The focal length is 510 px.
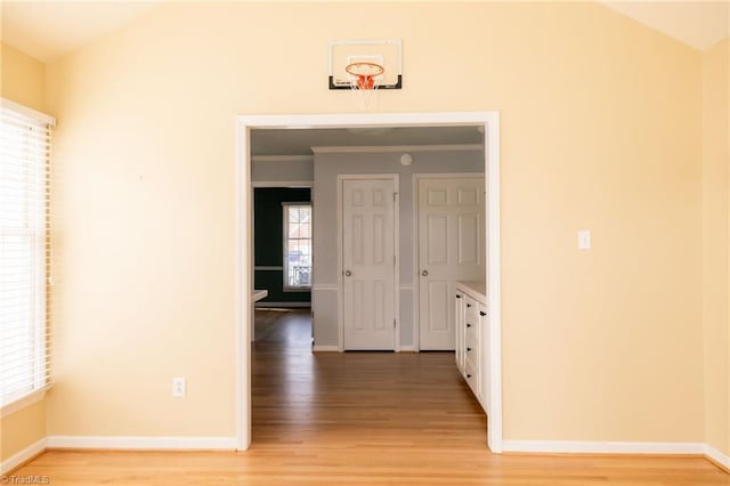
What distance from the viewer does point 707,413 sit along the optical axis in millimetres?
2961

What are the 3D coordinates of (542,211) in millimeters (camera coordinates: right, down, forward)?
(1050, -186, 3020)

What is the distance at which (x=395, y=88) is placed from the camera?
10.0 feet

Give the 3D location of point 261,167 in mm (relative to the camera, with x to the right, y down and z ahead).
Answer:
(-1373, -1009, 6785)

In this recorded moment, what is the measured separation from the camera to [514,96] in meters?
3.03

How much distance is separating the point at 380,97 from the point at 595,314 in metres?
1.82

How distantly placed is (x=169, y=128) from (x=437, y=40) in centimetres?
171

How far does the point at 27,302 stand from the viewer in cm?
298

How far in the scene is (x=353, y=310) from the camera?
603 cm

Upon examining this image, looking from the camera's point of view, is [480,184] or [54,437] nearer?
[54,437]

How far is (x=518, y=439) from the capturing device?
9.93 ft

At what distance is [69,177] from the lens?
10.2 ft

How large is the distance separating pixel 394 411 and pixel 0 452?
2432 mm

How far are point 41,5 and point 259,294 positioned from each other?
2780 millimetres

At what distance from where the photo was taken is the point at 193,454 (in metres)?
3.03

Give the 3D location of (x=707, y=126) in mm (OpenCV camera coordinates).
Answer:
(1979, -675, 2945)

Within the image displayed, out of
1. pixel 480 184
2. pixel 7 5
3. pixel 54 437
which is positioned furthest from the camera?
pixel 480 184

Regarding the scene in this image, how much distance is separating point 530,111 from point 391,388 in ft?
8.51

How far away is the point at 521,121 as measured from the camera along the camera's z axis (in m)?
3.03

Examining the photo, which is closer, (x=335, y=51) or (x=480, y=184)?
(x=335, y=51)

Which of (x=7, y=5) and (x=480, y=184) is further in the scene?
(x=480, y=184)

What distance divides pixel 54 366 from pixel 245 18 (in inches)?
95.5

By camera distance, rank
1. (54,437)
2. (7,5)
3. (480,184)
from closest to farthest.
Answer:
(7,5), (54,437), (480,184)
